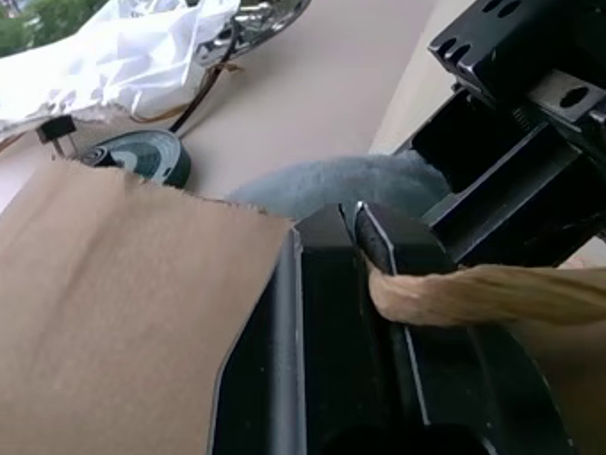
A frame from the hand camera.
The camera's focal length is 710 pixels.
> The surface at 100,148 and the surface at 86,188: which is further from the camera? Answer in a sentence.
Of the surface at 100,148 and the surface at 86,188, the more distant from the viewpoint is the surface at 100,148.
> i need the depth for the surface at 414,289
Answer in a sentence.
Looking through the camera, the surface at 414,289 is about 68 mm away.
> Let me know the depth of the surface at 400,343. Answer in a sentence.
The z-distance from the camera to the surface at 400,343 is 67 mm.
